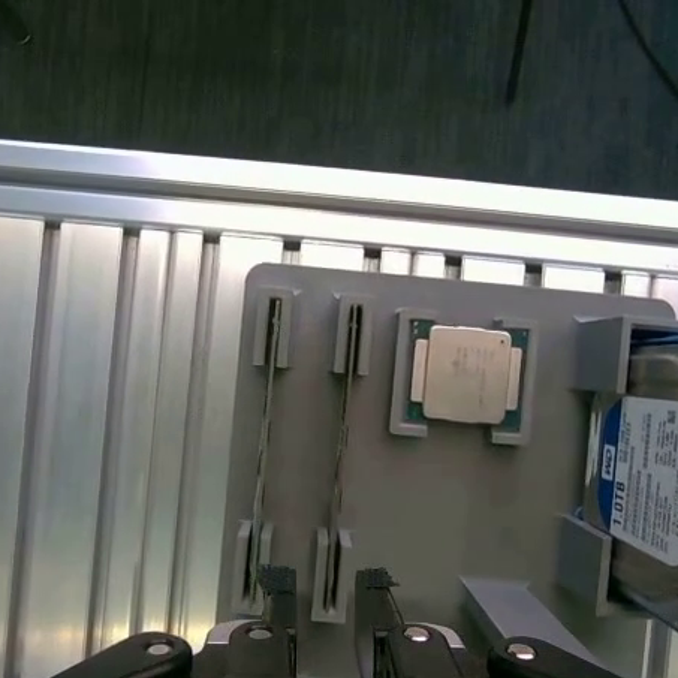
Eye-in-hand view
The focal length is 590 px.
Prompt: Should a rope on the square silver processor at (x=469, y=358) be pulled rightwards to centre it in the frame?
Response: no

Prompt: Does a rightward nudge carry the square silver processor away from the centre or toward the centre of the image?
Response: away from the centre

